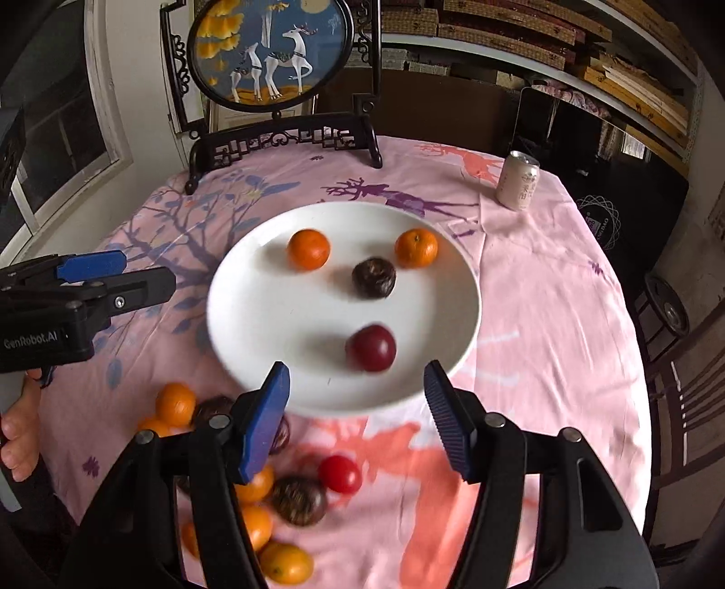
How broad is the dark wrinkled fruit? Give it in centimetres.

4.2

Figure out whether the red plum or the dark wrinkled fruit is nearer the camera.

red plum

